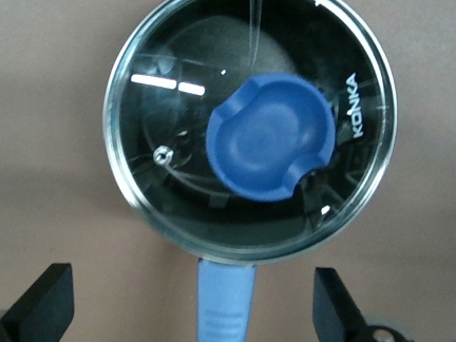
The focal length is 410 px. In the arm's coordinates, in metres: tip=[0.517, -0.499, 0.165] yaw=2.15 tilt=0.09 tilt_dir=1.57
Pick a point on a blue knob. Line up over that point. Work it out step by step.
Blue knob: pixel (269, 138)
Where the gripper would land: (191, 214)
Error right in the image ≈ 0.037 m
Error up in the image ≈ 0.056 m
Image right, in the arm's axes = (cos(yaw), sin(yaw)) = (cos(2.15), sin(2.15)) = (-0.547, 0.837)
Image up, in the arm's axes = (-sin(yaw), cos(yaw)) = (-0.837, -0.547)
Move = error right × image right + error up × image up = 0.037 × (-0.547, 0.837) + 0.056 × (-0.837, -0.547) = (-0.067, 0.000) m
Target = tip + move = (0.517, -0.499) + (-0.067, 0.000) = (0.450, -0.499) m
Length of the move = √((-0.067)² + 0.000²) = 0.067 m
Lined up before moving (within 0.02 m)? 0.067 ≥ 0.02, so no
